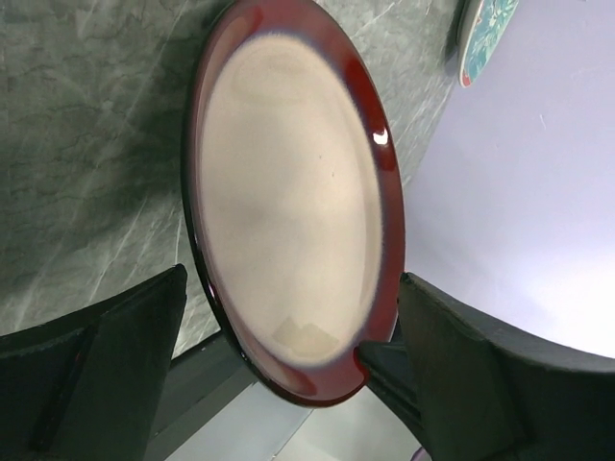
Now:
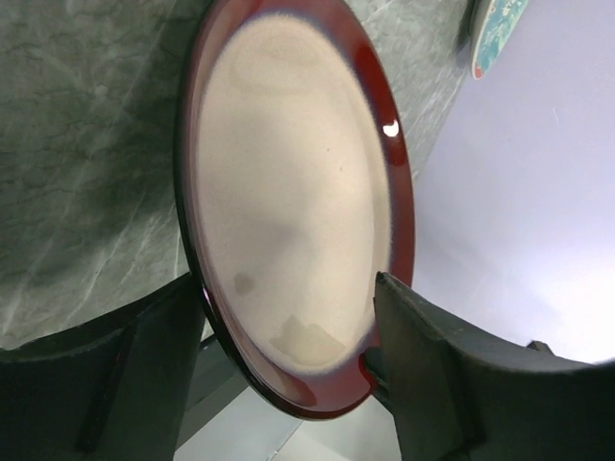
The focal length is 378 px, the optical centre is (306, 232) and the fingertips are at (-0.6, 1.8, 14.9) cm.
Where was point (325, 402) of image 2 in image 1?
[323, 392]
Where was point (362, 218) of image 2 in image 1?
[354, 221]
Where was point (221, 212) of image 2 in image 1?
[223, 217]
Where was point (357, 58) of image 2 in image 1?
[347, 70]
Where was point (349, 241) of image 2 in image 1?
[340, 243]
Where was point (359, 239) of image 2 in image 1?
[350, 242]
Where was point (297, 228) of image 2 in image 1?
[293, 231]
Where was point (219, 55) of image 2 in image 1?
[221, 71]
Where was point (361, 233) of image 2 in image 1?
[352, 236]
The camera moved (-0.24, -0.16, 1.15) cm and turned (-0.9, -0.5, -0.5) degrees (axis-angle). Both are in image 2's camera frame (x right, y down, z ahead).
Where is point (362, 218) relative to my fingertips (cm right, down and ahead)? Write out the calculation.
In image 1: (354, 221)
Lens distortion: small
Without the rotation = (354, 221) rotated by (0.9, 0.5, 0.5) degrees = (358, 215)
Parallax in x = 358 - 362 = -4 px, too small to triangulate
Depth by eye ≈ 25.2 cm
Right of the camera = (x - centre x) * depth / focal length = (362 - 306) * 25.2 / 378 = 3.7 cm
Down from the camera = (y - centre y) * depth / focal length = (218 - 232) * 25.2 / 378 = -0.9 cm
From the fingertips = (right, down, depth) - fingertips = (3.7, -0.9, 25.2) - (-0.6, 1.8, 14.9) = (4.3, -2.7, 10.3) cm
Between the fingers? no
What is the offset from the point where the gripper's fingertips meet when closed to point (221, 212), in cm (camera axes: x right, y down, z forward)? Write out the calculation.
In image 1: (223, 217)
Lens distortion: small
Without the rotation = (223, 217) rotated by (0.9, 0.5, 0.5) degrees = (227, 210)
Parallax in x = 227 - 221 = 6 px, too small to triangulate
Depth by eye ≈ 15.2 cm
Right of the camera = (x - centre x) * depth / focal length = (221 - 306) * 15.2 / 378 = -3.4 cm
Down from the camera = (y - centre y) * depth / focal length = (212 - 232) * 15.2 / 378 = -0.8 cm
From the fingertips = (right, down, depth) - fingertips = (-3.4, -0.8, 15.2) - (-0.6, 1.8, 14.9) = (-2.8, -2.6, 0.3) cm
Between the fingers? no
